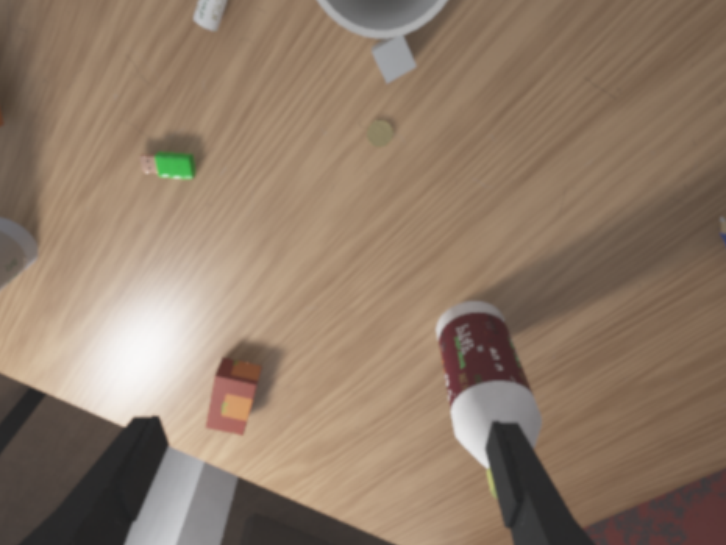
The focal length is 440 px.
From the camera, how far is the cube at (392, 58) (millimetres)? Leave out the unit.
261
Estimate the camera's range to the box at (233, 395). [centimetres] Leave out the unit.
42.7
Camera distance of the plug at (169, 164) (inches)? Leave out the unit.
12.2
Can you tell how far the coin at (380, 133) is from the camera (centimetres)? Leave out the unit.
30.4
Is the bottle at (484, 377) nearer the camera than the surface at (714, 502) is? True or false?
true
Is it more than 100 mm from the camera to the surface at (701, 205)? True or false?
true
